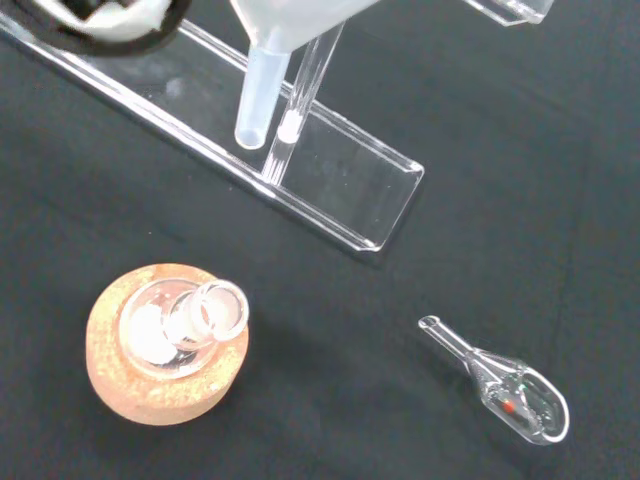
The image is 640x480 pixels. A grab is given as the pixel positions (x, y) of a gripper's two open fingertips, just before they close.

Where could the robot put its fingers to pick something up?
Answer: [[171, 259], [245, 394]]

